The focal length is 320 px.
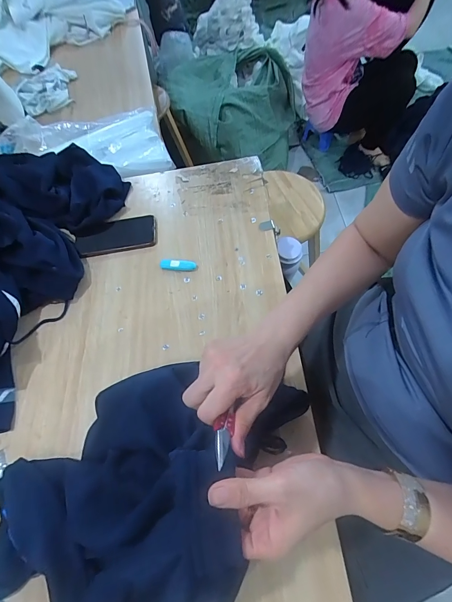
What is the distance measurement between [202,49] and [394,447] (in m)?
2.00

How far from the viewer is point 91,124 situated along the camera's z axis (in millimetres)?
773

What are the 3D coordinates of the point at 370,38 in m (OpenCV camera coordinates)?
(0.544, -0.985, 1.200)

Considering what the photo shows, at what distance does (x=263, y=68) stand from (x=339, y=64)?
1.094 ft

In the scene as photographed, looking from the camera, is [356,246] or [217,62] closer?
[356,246]

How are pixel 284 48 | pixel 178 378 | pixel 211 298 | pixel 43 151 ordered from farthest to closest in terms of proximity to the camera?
pixel 284 48 > pixel 43 151 > pixel 211 298 > pixel 178 378

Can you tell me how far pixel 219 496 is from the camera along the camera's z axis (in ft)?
0.81

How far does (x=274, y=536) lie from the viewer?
0.802ft

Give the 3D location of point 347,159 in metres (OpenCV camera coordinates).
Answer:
(0.634, -0.734, 1.662)

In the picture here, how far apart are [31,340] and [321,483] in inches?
20.95

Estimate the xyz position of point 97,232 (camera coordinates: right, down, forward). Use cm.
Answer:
(-26.9, -14.4, 66.8)

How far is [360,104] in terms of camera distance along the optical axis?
4.953 ft

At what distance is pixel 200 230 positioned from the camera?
2.110 feet

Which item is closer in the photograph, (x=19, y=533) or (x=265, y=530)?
(x=265, y=530)

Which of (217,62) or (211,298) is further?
(217,62)

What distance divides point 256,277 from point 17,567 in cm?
52.3

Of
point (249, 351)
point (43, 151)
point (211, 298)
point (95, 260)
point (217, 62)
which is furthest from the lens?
point (217, 62)

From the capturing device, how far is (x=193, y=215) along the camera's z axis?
0.66 meters

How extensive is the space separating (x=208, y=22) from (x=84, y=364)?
1763mm

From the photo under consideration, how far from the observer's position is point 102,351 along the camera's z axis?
1.801 feet

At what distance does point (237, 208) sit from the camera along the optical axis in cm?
65.4

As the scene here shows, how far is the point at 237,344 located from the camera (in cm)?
33.0

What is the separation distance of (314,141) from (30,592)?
1974 millimetres
